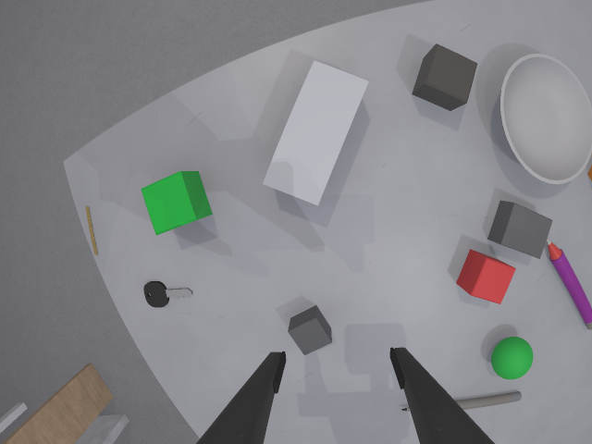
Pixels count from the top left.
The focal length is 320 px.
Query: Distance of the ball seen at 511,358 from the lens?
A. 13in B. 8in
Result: B
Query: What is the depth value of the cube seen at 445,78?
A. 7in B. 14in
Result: A
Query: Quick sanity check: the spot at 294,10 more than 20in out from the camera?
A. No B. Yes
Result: B
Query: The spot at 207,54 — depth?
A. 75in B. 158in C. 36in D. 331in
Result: C
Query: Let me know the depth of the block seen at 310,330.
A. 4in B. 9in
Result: B
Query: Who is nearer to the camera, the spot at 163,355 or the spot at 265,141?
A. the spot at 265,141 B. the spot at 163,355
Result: A
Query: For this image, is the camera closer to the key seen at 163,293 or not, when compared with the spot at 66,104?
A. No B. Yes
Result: B
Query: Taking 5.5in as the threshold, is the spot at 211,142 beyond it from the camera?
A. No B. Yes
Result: B
